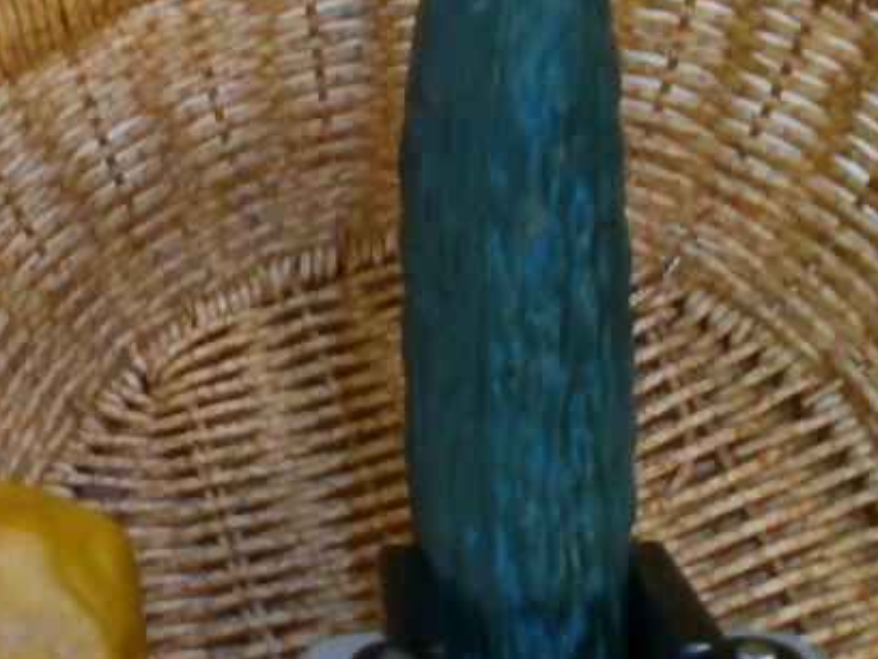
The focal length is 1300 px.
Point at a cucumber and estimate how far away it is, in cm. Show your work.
Pixel: (517, 311)
Opposite edges: (403, 352), (631, 344)
Size in the image = √((631 − 403)² + (352 − 344)²) = 228 px
True size ≈ 2.9 cm
Distance = focal length × true size / size in the image = 1300 × 2.9 / 228 = 16.5 cm
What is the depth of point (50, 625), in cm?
19.9
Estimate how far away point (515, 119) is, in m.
0.16
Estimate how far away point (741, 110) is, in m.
0.25
